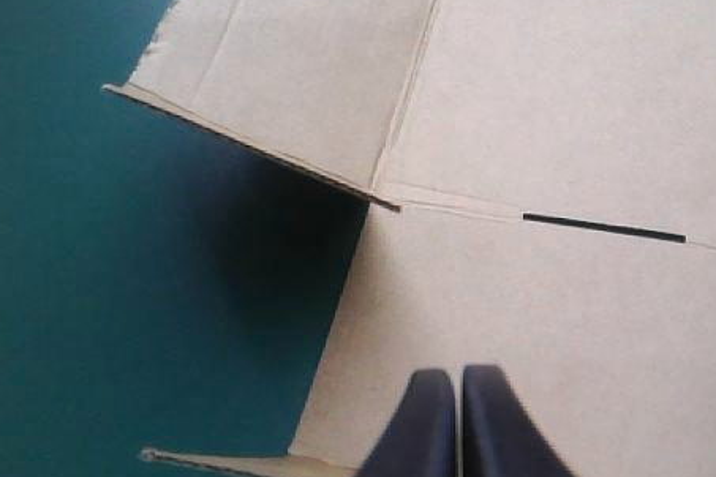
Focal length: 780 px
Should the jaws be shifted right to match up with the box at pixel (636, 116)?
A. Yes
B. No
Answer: A. Yes
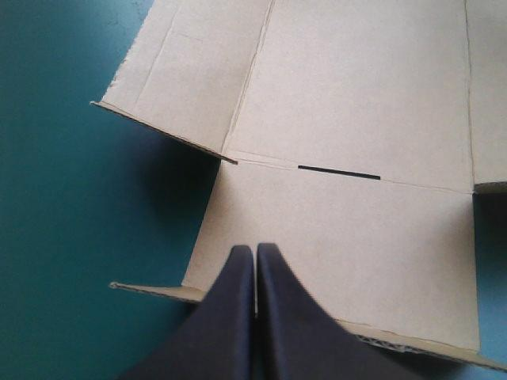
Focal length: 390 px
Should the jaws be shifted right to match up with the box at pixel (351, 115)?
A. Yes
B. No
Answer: A. Yes
